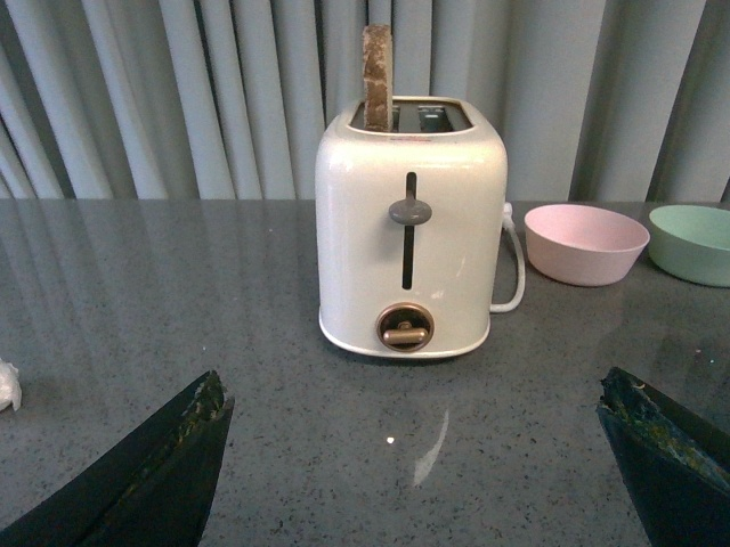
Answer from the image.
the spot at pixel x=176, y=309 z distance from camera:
0.409 m
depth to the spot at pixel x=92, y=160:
0.639 m
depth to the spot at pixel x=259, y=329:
0.382 m
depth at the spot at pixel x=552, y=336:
0.372 m
